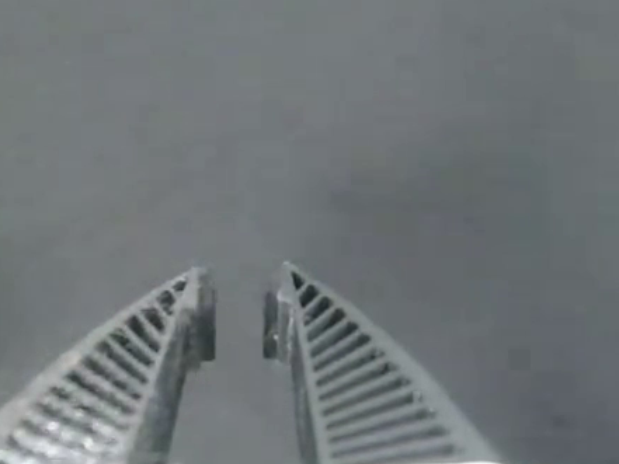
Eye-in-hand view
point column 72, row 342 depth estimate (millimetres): 208
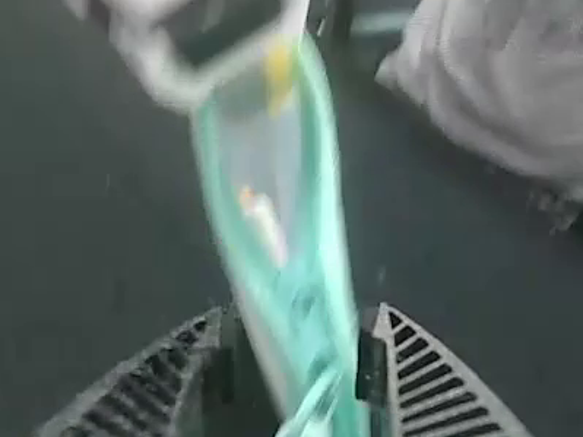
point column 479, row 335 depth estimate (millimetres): 404
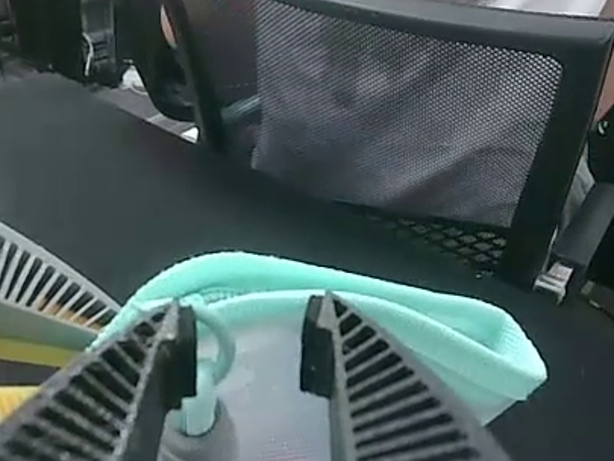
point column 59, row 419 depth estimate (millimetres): 93
